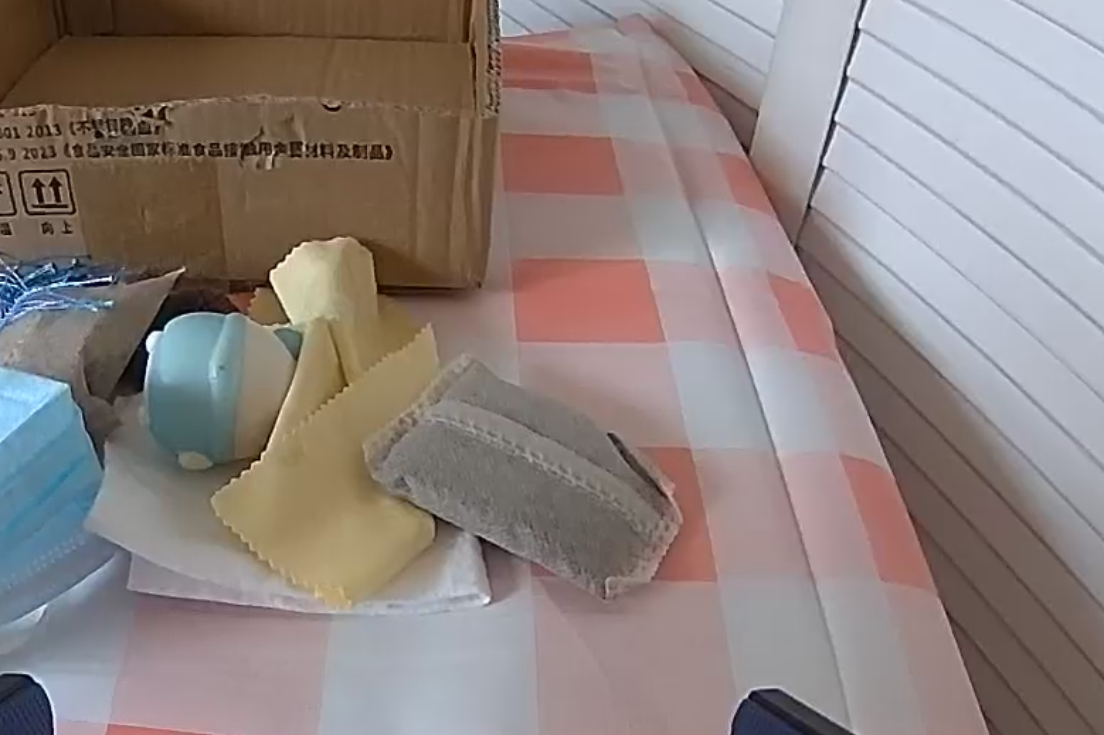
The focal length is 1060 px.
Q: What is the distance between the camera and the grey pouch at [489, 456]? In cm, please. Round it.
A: about 30 centimeters
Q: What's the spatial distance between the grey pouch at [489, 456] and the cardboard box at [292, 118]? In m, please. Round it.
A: about 0.13 meters
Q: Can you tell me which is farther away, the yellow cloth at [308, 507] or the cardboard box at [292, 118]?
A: the cardboard box
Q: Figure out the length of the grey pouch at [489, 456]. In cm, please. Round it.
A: about 9 centimeters
